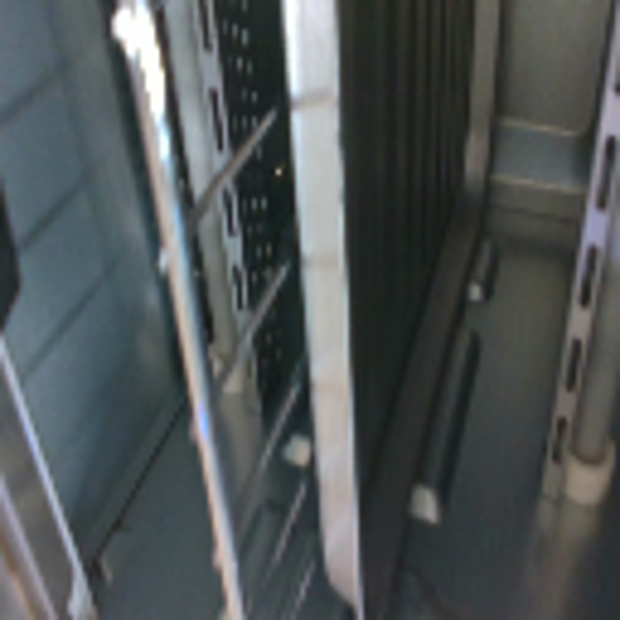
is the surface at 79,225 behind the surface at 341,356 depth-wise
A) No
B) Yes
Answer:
B) Yes
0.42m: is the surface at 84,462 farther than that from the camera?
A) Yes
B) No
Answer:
B) No
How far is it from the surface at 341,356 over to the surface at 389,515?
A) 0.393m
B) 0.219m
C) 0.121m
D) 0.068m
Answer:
D) 0.068m
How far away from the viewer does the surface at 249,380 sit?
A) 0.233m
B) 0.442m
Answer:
A) 0.233m
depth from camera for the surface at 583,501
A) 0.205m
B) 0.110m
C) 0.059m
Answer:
A) 0.205m
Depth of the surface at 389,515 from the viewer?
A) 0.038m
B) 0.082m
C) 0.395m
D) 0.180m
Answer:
D) 0.180m
